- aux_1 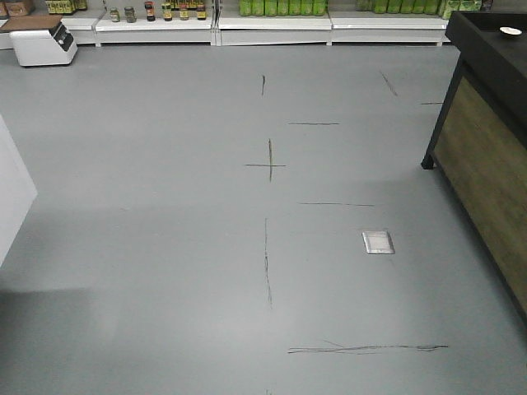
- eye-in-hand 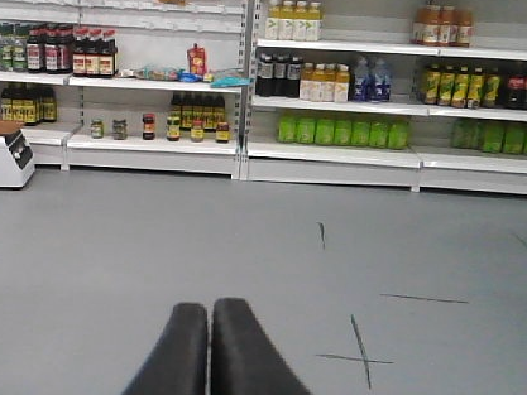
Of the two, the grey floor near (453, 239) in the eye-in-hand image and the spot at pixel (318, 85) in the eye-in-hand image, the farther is the spot at pixel (318, 85) in the eye-in-hand image.
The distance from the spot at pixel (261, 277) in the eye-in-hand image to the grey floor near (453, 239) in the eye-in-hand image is 97 centimetres.
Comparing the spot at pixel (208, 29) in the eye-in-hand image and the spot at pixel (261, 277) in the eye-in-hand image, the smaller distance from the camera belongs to the spot at pixel (261, 277) in the eye-in-hand image.
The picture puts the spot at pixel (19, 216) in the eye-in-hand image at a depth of 262 centimetres.
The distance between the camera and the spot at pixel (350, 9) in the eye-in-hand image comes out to 344 centimetres.
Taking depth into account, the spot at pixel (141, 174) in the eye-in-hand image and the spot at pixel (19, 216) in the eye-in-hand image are 79 centimetres apart.
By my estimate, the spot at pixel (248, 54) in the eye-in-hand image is 353 centimetres from the camera.
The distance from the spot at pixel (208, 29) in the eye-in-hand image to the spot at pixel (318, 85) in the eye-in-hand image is 73 centimetres.
